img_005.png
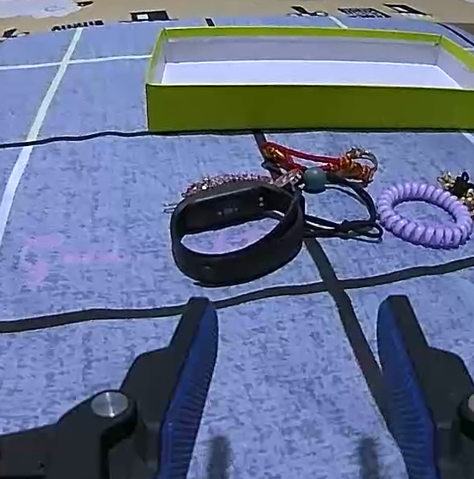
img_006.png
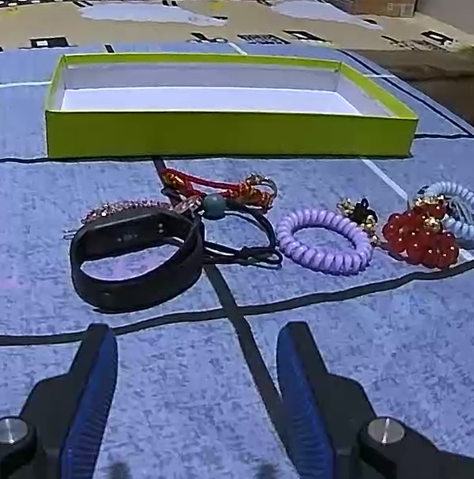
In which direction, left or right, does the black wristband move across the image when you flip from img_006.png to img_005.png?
right
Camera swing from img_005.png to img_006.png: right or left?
right
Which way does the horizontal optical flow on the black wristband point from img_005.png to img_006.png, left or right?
left
